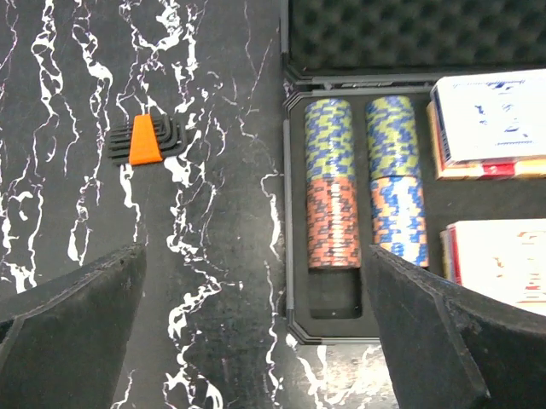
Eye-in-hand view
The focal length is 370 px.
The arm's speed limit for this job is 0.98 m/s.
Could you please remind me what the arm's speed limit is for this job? 0.98 m/s
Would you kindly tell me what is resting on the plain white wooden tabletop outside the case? The surface is black with white marble-like veins; a black and orange object rests on it.
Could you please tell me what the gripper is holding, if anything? Nothing; it isn't holding anything.
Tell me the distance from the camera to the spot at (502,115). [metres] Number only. 0.276
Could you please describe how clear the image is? The image is evenly lit and reasonably clear, though it is a little soft in fine detail.
